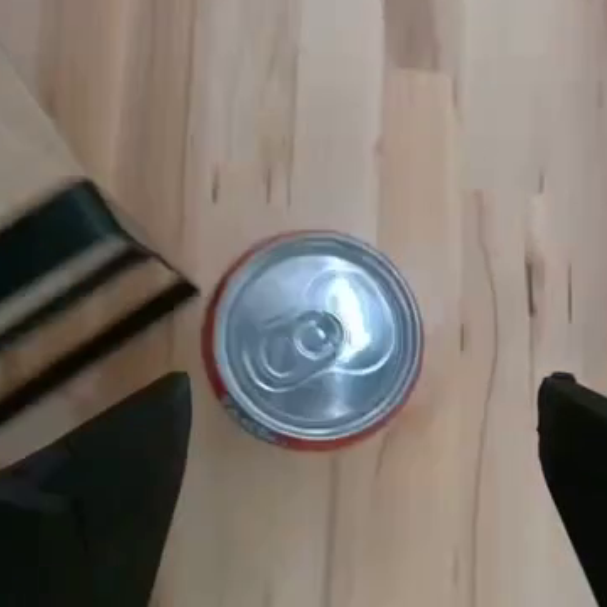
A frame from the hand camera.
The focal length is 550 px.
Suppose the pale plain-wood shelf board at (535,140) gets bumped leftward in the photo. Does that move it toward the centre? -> Yes
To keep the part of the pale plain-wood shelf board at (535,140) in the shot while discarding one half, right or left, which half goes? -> Left
